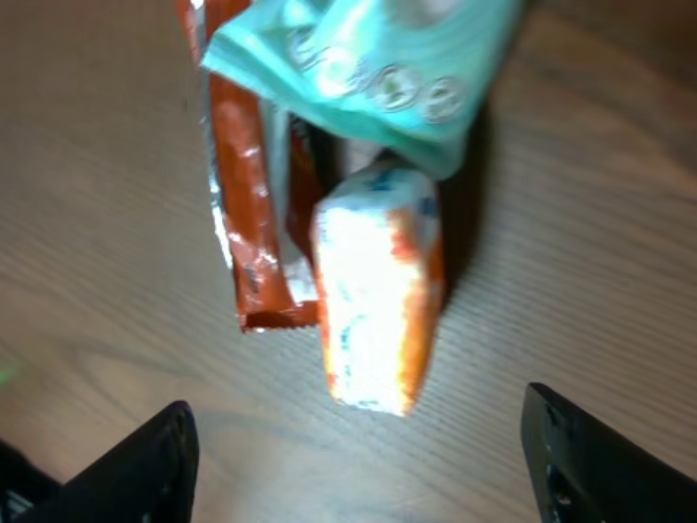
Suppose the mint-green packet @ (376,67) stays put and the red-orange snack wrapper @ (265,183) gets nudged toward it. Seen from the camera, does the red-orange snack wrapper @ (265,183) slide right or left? right
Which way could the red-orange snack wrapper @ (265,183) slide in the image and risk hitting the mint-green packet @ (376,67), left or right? right
